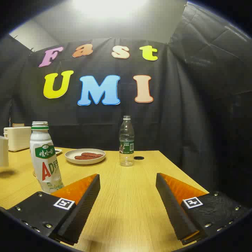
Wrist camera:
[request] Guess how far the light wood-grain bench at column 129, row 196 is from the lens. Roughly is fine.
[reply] The depth is 21 centimetres.
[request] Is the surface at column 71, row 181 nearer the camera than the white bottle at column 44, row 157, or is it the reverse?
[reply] I'd say the white bottle at column 44, row 157.
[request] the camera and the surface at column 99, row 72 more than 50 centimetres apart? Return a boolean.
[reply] True
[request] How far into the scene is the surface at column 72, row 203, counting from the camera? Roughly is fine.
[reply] Roughly 6 centimetres from the viewpoint.
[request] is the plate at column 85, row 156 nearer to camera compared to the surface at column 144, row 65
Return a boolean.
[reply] True
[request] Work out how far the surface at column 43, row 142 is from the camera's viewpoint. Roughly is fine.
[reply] Somewhere near 17 centimetres.
